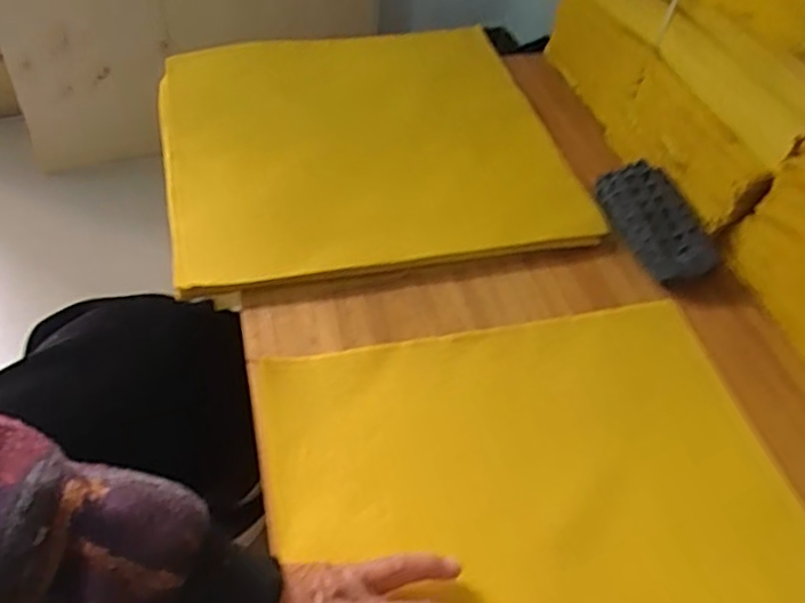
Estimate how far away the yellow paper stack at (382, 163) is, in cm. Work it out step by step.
Opposite edges: (171, 264), (596, 205)
Physical size ≈ 37.0 cm
Size in the image = √((596 − 171)² + (264 − 205)²) = 429 px
Focal length ≈ 690 px
Distance from the camera = focal length × physical size / size in the image = 690 × 37.0 / 429 = 59.5 cm
